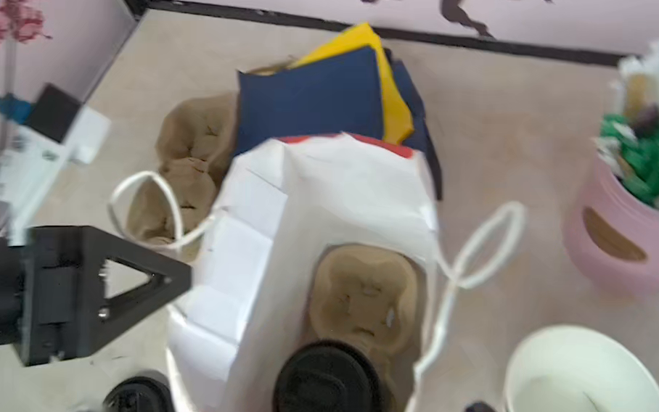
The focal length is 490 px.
Operator: So how far is the surface at 67,62 from the surface at 86,299? Roughly is fine.
Robot: 27 inches.
Operator: So how far is the surface at 315,162 from the surface at 140,121? Roughly is fine.
Robot: 18 inches.
Operator: So how far is the surface at 346,195 from the surface at 78,83? Roughly is fine.
Robot: 26 inches.
